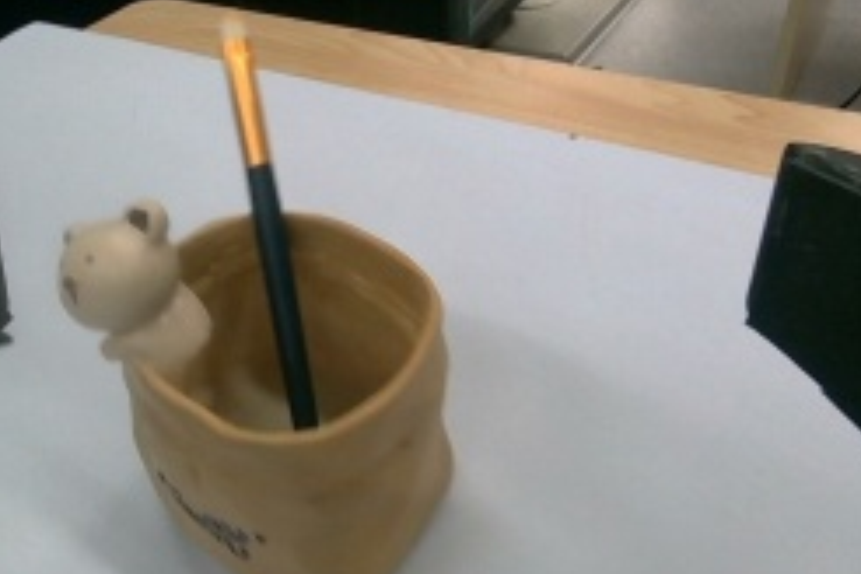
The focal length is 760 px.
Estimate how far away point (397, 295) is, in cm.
18.9
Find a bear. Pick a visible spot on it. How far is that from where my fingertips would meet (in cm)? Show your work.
Where the fingertips would meet: at (394, 236), depth ≈ 11.2 cm
Bear: at (127, 295), depth ≈ 16.0 cm
Forward = object depth - fingertip depth = 16.0 - 11.2 = 4.8 cm
Right of the fingertips ≈ -5.2 cm
Down from the fingertips ≈ 1.5 cm
Total distance = sqrt(forward^2 + right^2 + down^2) = sqrt(4.8^2 + (-5.2)^2 + 1.5^2) = 7.2 cm
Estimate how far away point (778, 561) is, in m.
0.189
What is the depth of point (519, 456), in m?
0.223
